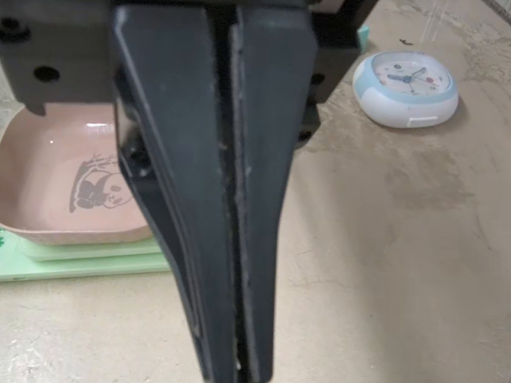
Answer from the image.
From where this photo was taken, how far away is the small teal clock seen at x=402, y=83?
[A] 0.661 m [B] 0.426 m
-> [B] 0.426 m
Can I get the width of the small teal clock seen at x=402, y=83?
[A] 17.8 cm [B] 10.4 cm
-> [B] 10.4 cm
